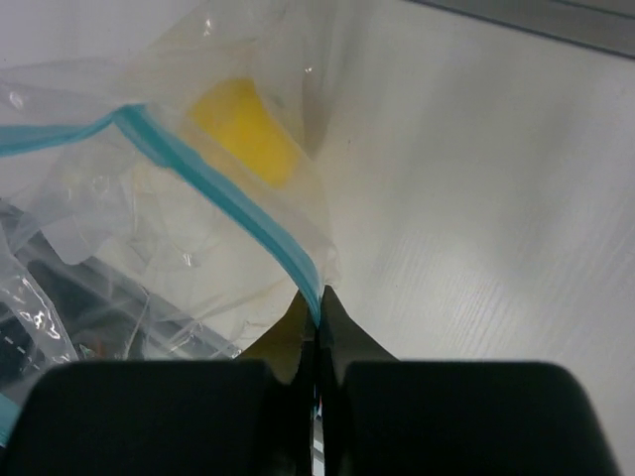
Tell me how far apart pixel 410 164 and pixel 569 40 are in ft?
0.36

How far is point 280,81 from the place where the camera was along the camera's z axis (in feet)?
0.96

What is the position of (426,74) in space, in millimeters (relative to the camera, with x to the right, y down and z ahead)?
(68, -108, 249)

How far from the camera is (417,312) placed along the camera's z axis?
0.939 feet

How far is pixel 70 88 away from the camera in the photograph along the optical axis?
1.325ft

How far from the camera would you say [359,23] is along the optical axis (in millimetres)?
260

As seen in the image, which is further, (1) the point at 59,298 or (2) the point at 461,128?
(1) the point at 59,298

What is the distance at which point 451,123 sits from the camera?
0.817ft

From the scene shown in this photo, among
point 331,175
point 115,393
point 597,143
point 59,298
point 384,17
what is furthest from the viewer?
point 59,298

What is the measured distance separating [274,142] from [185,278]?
18.2cm

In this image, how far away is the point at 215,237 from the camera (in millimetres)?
364

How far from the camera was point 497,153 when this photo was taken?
24.1cm

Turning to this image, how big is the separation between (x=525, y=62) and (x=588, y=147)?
61 mm

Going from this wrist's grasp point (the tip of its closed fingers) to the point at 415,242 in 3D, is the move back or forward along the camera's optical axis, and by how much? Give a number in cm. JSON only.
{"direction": "forward", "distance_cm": 12.7}

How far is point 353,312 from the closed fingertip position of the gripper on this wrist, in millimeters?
167

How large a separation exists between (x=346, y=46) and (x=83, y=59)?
0.931 feet

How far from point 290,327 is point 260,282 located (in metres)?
0.25

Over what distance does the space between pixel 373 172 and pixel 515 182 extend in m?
0.09

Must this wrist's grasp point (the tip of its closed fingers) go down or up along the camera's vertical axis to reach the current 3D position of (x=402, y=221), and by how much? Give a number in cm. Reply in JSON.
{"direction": "up", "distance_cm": 3.4}

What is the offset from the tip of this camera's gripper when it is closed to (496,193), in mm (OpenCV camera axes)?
(113, -50, 97)

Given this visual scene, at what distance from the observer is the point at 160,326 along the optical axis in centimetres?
42.4

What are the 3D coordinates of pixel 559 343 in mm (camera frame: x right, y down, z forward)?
(153, 65, 248)

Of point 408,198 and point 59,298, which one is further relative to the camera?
point 59,298

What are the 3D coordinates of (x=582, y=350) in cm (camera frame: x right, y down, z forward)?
(16.5, 6.8, 24.3)

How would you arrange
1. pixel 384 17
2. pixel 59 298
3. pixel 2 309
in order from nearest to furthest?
pixel 384 17, pixel 2 309, pixel 59 298

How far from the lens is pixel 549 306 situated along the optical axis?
0.808ft
